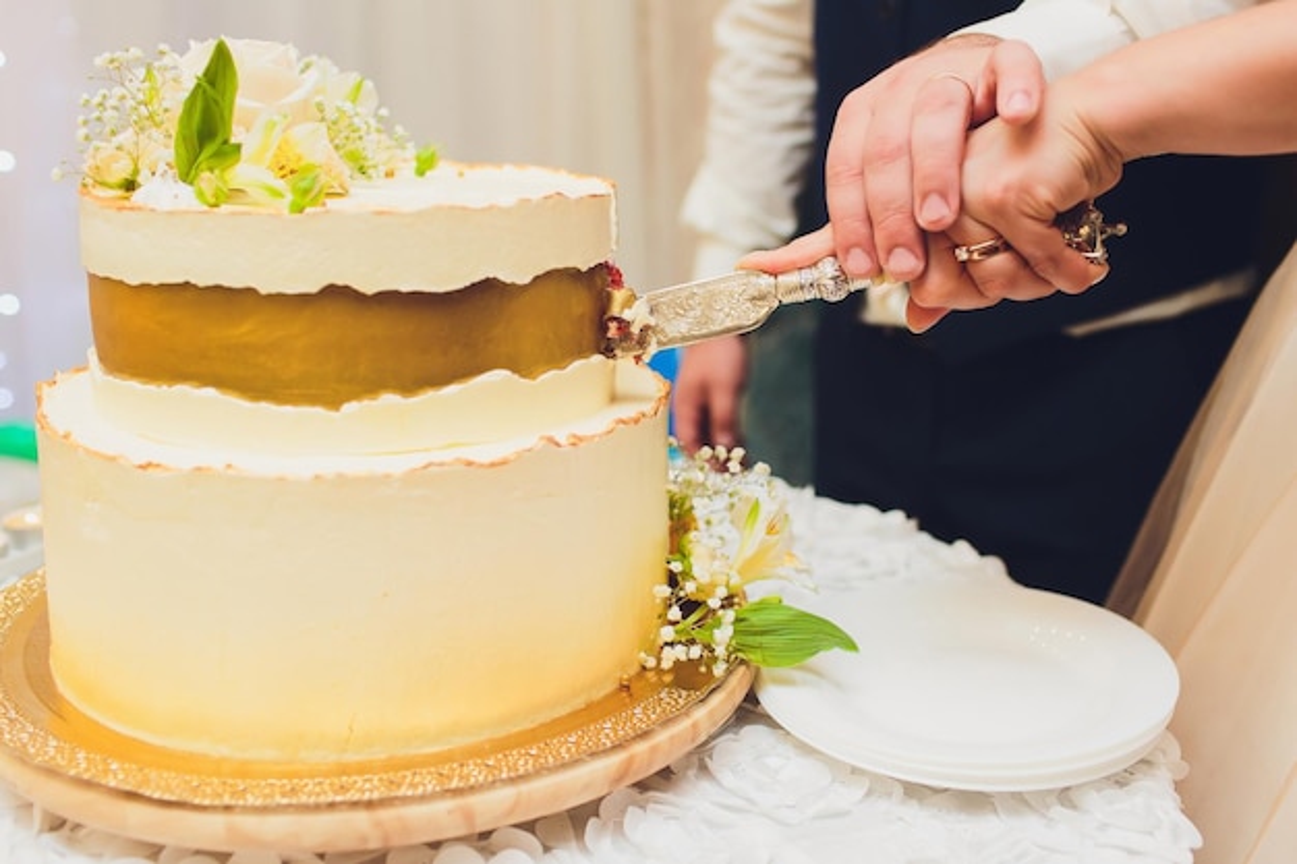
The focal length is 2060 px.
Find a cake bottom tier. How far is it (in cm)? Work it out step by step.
Location: (351, 583)
Endpoints: (52, 595), (661, 570)
Size in pixels = √((661 − 52)² + (595 − 570)²) = 610 px
Physical size ≈ 25.1 cm
Distance = focal length × physical size / size in pixels = 2060 × 25.1 / 610 = 84.8 cm
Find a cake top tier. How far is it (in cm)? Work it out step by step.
Location: (305, 185)
Endpoints: (81, 139), (612, 239)
Size in pixels = √((612 − 81)² + (239 − 139)²) = 540 px
Physical size ≈ 22.6 cm
Distance = focal length × physical size / size in pixels = 2060 × 22.6 / 540 = 86.2 cm
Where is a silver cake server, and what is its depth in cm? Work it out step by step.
Location: (782, 289)
Endpoints: (608, 330), (1121, 226)
Size in pixels = √((1121 − 608)² + (330 − 226)²) = 523 px
Physical size ≈ 24.0 cm
Distance = focal length × physical size / size in pixels = 2060 × 24.0 / 523 = 94.5 cm
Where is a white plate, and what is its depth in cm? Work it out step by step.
Location: (976, 686)
Endpoints: (761, 678), (1175, 695)
Size in pixels = √((1175 − 761)² + (695 − 678)²) = 414 px
Physical size ≈ 18.8 cm
Distance = focal length × physical size / size in pixels = 2060 × 18.8 / 414 = 93.5 cm
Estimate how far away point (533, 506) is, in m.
0.857
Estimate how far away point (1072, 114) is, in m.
0.903
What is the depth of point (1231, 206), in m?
1.235
